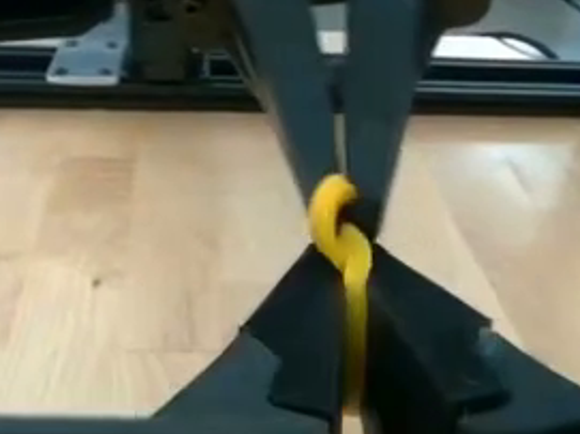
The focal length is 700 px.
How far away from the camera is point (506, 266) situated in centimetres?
38.1

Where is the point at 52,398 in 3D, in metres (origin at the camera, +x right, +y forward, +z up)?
(-0.095, 0.282, -0.072)

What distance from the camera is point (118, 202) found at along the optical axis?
401mm

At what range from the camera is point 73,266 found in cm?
35.1

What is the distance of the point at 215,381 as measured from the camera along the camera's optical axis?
0.065 metres

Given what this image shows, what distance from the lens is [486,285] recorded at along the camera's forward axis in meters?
0.365

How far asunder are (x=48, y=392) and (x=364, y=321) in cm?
23.1

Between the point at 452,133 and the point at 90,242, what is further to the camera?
the point at 452,133

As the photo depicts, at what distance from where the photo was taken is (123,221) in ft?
1.265

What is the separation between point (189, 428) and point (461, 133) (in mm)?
495

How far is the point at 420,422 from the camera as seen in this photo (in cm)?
7.0

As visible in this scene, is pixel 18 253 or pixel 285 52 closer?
pixel 285 52

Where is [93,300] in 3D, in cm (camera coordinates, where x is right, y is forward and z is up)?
(-9.3, 33.1, -3.9)

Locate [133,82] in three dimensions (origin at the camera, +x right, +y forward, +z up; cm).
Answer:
(-11.3, 49.6, 9.8)

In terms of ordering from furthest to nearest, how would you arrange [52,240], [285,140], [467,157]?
[467,157], [52,240], [285,140]

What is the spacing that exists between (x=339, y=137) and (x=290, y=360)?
4.7 centimetres

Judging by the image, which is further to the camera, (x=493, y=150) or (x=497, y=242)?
(x=493, y=150)

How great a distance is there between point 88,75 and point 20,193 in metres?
0.126

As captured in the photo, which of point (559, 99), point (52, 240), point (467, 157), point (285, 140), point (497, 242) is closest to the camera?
point (285, 140)

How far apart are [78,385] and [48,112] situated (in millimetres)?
258

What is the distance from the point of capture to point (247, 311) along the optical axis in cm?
33.4

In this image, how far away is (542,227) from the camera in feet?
1.358

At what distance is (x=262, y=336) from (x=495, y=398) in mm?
24
